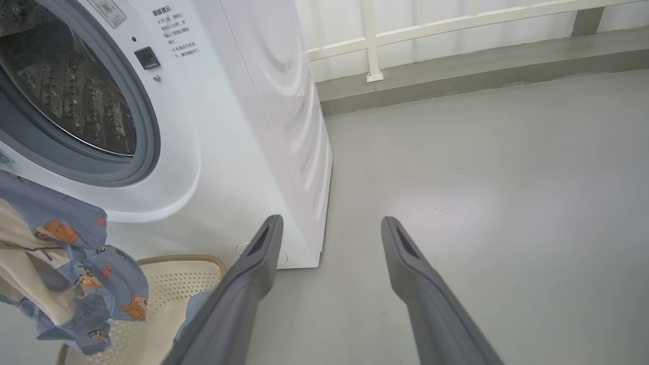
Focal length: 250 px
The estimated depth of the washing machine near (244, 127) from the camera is 29.7 cm.
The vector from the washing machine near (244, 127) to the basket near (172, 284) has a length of 43.4 cm.
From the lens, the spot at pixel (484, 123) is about 73.5 cm away.
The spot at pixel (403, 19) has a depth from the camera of 96.0 cm.
